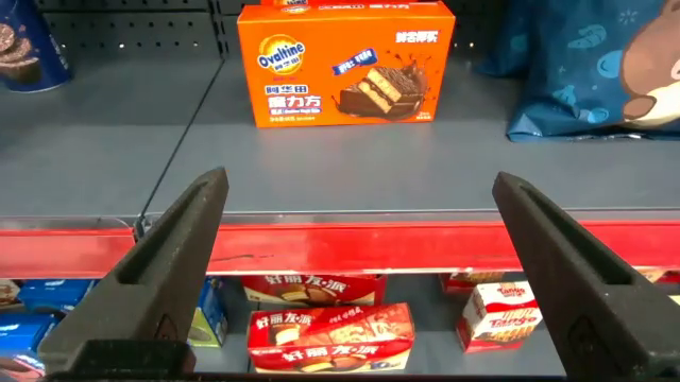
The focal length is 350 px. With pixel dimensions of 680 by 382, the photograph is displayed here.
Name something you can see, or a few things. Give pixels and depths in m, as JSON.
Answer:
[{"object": "blue bag", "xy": [595, 69], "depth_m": 0.285}, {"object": "orange box", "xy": [345, 64], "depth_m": 0.304}]

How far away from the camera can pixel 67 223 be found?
0.839 feet

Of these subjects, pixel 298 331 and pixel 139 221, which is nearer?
pixel 139 221

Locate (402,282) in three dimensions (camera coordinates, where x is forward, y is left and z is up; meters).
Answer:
(0.650, -0.110, -0.177)

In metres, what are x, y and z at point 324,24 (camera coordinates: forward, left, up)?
(0.279, 0.014, 0.129)

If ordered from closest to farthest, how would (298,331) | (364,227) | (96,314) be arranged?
(96,314) → (364,227) → (298,331)

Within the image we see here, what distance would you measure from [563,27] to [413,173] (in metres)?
0.178

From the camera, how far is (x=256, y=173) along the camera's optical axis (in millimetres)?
292

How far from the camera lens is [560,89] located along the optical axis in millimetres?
304

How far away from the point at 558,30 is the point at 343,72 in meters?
0.187

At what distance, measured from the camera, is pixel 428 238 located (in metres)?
0.257

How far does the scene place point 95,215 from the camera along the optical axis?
0.842ft

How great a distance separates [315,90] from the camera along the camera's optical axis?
1.045 feet

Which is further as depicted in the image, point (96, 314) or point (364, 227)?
point (364, 227)

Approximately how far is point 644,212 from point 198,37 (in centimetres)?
49.1

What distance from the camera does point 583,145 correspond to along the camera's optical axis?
32.2 centimetres

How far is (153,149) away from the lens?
31.5 cm

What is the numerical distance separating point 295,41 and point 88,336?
26.6 cm
